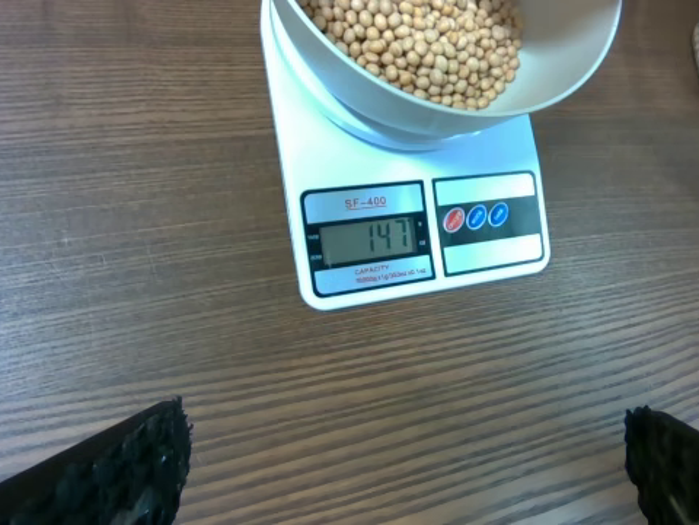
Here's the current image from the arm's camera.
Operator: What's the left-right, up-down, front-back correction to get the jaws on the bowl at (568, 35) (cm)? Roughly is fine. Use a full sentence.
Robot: Go 8 centimeters to the right, 7 centimeters up and 20 centimeters forward.
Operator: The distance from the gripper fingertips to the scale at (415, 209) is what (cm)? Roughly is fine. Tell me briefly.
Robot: About 18 centimeters straight-line.
